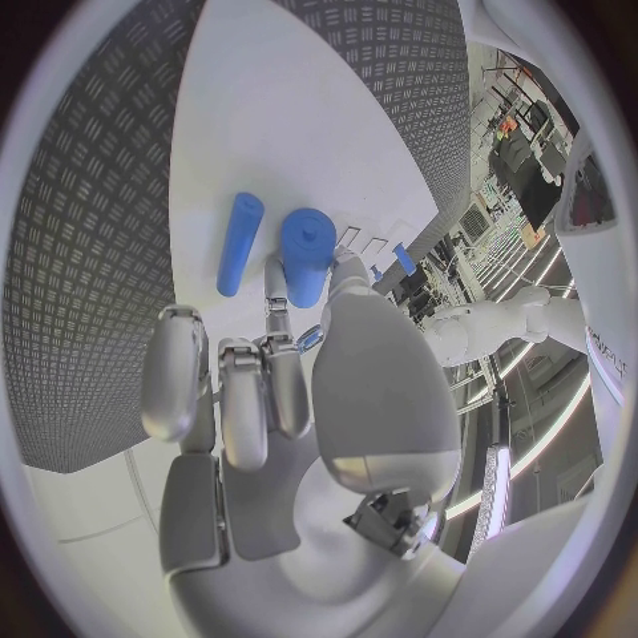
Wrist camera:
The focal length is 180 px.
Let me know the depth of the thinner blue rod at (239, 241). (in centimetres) 7.6 cm
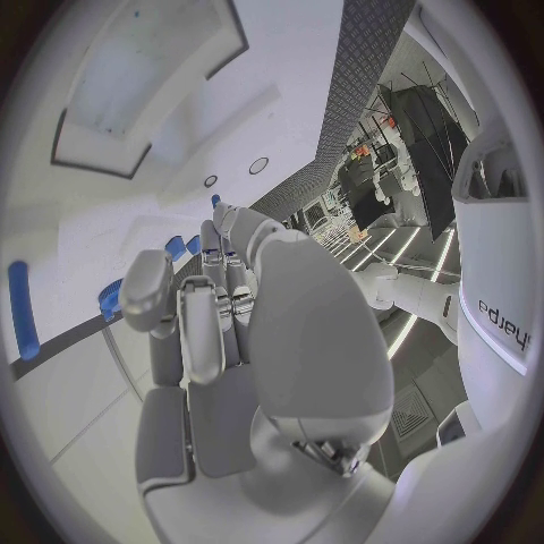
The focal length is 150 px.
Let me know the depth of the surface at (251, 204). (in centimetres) 24.5 cm
